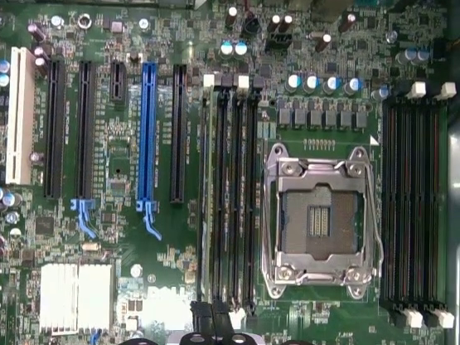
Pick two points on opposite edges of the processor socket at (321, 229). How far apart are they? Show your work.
Real size ≈ 8.4 cm
Endpoints: (321, 284), (323, 159)
Size in the image = √((323 − 321)² + (284 − 159)²) = 125 px
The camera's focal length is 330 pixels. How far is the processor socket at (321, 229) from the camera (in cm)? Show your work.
Distance from the camera = focal length × real size / size in the image = 330 × 8.4 / 125 = 22.2 cm
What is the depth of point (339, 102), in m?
0.225
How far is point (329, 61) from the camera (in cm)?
22.6
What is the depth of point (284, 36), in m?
0.217
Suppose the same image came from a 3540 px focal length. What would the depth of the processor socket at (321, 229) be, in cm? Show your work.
Distance from the camera = focal length × real size / size in the image = 3540 × 8.4 / 125 = 237.9 cm
